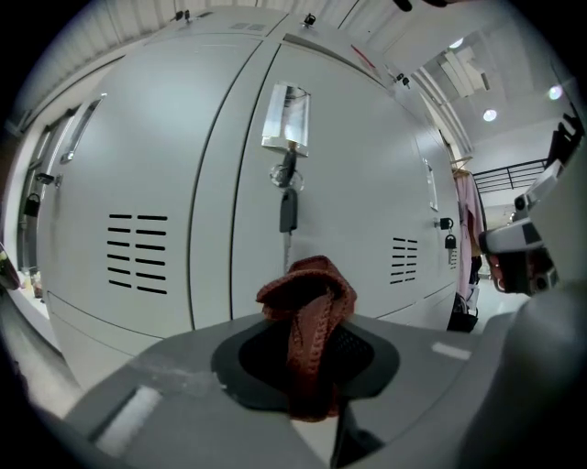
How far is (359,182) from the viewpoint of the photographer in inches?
5.45

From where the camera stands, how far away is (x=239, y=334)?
2.48 inches

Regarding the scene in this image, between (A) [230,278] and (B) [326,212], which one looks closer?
(A) [230,278]

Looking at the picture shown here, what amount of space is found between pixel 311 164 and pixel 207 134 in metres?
0.10

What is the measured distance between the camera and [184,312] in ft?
0.28

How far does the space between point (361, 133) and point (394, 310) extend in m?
0.25

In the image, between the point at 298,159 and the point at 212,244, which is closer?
the point at 212,244

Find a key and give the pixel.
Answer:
(288, 212)

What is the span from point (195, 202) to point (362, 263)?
0.541 feet

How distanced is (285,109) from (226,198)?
11.1 centimetres

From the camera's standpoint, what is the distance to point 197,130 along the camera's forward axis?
0.09m

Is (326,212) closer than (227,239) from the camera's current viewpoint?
No

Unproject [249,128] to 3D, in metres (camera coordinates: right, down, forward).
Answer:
(-0.042, -0.098, 0.101)

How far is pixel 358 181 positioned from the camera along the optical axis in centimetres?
13.8

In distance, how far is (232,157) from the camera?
0.10 meters

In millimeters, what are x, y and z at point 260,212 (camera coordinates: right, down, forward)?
(-29, -20, 106)

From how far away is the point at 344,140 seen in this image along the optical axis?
134 millimetres

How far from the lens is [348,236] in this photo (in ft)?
0.44
